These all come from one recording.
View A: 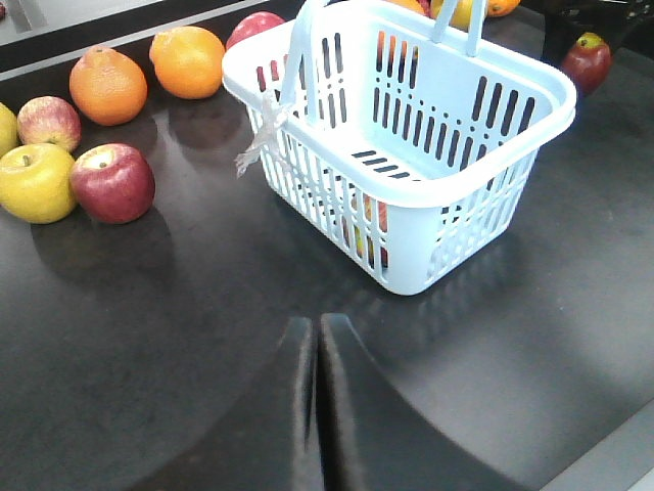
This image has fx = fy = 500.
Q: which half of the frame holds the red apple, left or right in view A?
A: Left
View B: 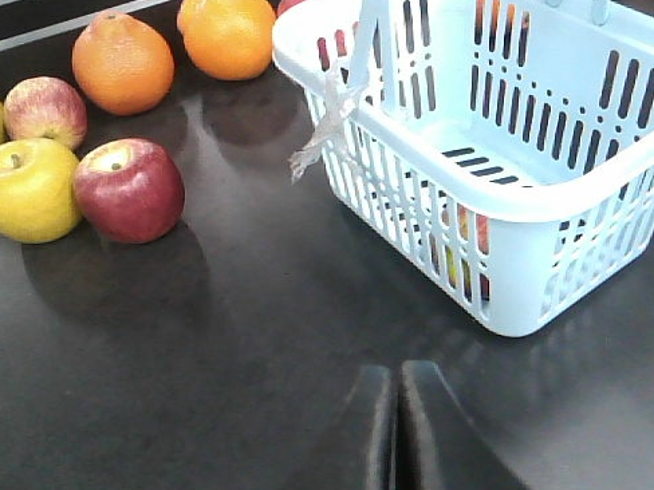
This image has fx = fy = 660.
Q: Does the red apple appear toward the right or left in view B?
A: Left
